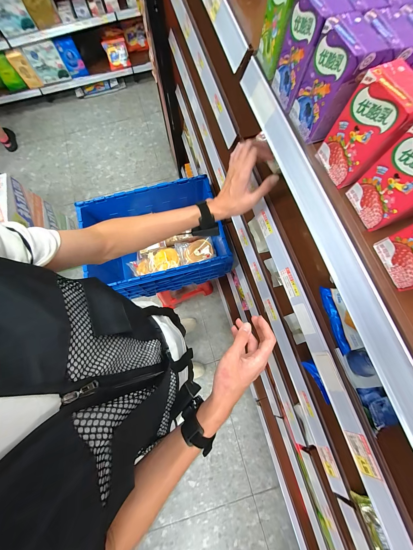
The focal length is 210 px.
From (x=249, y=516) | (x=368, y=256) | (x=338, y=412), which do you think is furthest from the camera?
(x=249, y=516)

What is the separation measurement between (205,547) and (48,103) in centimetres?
363.3

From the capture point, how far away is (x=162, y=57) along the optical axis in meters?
1.125

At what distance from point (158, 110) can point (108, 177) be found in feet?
2.809

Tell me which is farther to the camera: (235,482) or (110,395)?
(235,482)

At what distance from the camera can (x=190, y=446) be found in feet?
1.081

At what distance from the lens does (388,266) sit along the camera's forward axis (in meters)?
0.260

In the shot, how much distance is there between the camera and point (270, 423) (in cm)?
123.6

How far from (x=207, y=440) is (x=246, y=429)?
50.79 inches

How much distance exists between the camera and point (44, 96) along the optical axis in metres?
1.927

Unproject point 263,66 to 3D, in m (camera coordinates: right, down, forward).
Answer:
(0.095, -0.348, 0.349)

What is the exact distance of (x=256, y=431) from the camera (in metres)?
1.353

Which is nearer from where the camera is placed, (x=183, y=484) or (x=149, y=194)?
(x=149, y=194)

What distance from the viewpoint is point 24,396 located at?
181 mm

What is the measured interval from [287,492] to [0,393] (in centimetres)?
169.2

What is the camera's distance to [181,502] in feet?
4.168

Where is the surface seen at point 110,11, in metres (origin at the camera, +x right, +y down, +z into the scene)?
(-0.743, -2.038, 1.618)

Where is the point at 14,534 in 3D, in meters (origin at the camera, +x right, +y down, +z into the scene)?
(-0.130, 0.176, 0.142)

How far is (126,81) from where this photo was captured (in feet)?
6.692

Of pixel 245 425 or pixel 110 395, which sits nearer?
pixel 110 395

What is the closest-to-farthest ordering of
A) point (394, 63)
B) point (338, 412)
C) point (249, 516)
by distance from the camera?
1. point (394, 63)
2. point (338, 412)
3. point (249, 516)

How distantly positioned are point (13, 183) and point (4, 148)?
1.204 m

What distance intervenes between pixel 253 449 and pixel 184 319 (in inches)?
36.77
